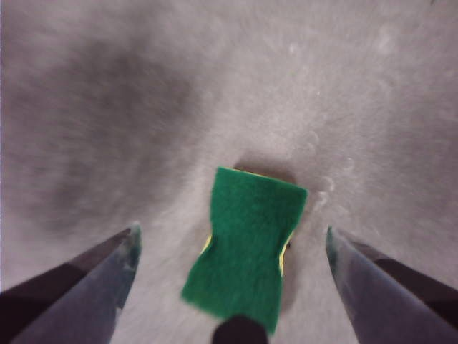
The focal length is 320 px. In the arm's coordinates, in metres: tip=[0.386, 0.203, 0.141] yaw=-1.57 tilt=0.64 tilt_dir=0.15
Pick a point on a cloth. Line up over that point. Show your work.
Cloth: at (247, 247)
Going straight down, the gripper lands at: (248, 243)
Error right in the image: about -0.001 m
Error up in the image: about -0.003 m
Image right, in the arm's axes = (cos(yaw), sin(yaw)) = (cos(-1.57), sin(-1.57)) = (0.001, -1.000)
Image up, in the arm's axes = (-sin(yaw), cos(yaw)) = (1.000, 0.001)
Move = error right * image right + error up * image up = -0.001 * (0.001, -1.000) + (-0.003) * (1.000, 0.001) = (-0.003, 0.001) m
Goal = tip + move = (0.386, 0.203) + (-0.003, 0.001) = (0.383, 0.204) m
Length of the move = sqrt((-0.003)^2 + 0.001^2) = 0.003 m
Lined up before the move (within 0.02 m)? 0.003 < 0.02, so yes
